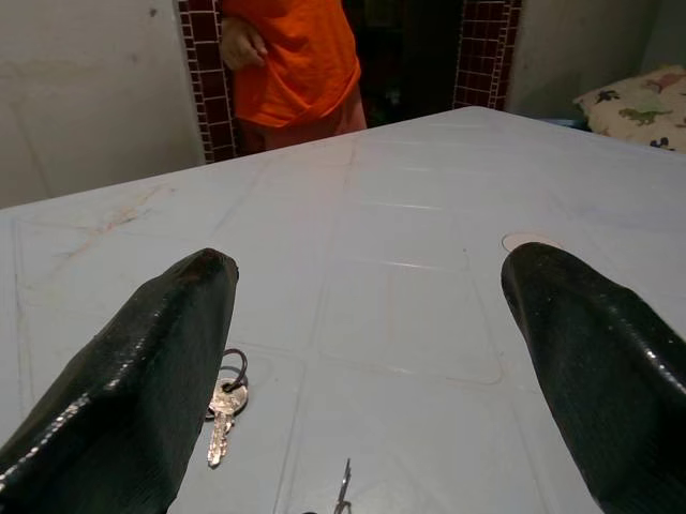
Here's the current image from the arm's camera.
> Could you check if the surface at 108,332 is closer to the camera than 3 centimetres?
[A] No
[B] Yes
A
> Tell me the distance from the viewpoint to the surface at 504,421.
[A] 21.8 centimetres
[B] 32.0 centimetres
A
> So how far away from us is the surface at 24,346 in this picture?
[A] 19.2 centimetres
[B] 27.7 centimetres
B
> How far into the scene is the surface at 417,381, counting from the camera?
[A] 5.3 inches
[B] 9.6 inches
B
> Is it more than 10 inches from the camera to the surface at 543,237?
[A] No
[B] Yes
B
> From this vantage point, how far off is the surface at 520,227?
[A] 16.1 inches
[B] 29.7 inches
A
